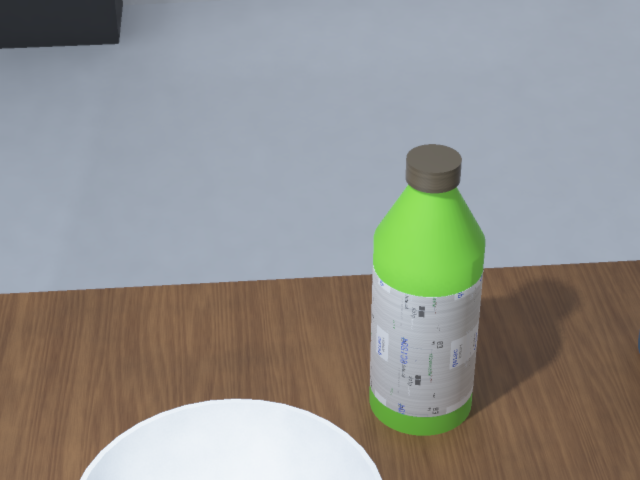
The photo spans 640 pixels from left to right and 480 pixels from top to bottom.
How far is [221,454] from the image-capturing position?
0.724 metres

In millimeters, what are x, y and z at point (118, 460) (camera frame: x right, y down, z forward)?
(-110, 120, 696)

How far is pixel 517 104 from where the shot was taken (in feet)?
9.440

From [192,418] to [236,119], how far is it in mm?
2140

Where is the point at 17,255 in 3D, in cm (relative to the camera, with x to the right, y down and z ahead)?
(-56.8, 2.9, 240.3)

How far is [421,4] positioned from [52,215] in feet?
4.125

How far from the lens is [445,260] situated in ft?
2.284

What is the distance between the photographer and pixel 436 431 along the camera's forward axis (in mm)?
765

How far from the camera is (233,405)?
72.1 centimetres

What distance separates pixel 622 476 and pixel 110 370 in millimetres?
322

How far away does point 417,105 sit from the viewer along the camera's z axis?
9.431ft

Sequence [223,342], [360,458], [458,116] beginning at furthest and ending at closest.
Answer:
[458,116] > [223,342] > [360,458]

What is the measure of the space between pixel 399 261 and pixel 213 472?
0.159 m

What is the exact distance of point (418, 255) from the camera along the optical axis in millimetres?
696

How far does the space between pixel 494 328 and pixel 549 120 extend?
2.032 m

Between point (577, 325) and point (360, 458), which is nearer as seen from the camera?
point (360, 458)

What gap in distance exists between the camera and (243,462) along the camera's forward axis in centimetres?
72.3

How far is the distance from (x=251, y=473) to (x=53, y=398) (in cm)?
14.9

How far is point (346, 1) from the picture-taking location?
3.332 metres

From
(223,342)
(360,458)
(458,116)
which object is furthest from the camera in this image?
(458,116)

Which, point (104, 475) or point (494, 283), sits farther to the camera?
point (494, 283)

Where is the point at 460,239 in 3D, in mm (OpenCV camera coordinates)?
(77, 0, 699)
